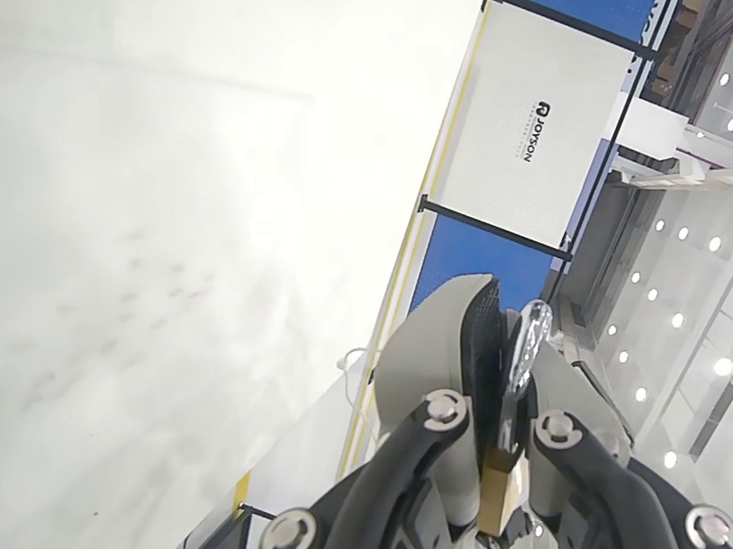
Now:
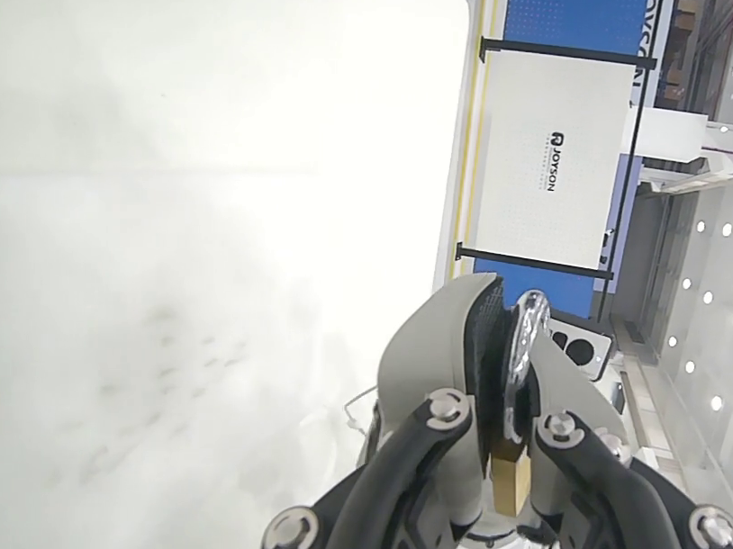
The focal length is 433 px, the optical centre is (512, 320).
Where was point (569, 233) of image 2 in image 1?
[537, 207]
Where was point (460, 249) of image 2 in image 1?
[424, 202]
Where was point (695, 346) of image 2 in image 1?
[632, 338]
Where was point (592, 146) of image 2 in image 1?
[575, 124]
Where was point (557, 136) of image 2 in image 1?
[544, 106]
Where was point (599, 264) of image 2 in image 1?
[560, 243]
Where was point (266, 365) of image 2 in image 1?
[231, 302]
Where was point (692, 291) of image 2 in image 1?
[639, 285]
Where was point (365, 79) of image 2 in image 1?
[385, 8]
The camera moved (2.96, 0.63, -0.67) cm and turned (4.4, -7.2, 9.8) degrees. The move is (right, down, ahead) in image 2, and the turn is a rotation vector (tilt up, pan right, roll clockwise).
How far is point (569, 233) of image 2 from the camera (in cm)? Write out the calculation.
In image 1: (537, 207)
Lens distortion: small
With the camera's turn undone = (537, 207) rotated by (-4.4, 7.2, -9.8) degrees = (574, 233)
Shift in x = 574 − 569 = 5 px, too small to triangulate
Depth ≈ 308.4 cm
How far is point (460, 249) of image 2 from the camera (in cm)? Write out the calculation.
In image 1: (424, 202)
Lens distortion: small
With the camera's turn undone = (424, 202) rotated by (-4.4, 7.2, -9.8) degrees = (465, 250)
Shift in x = 465 − 460 = 5 px, too small to triangulate
Depth ≈ 330.6 cm
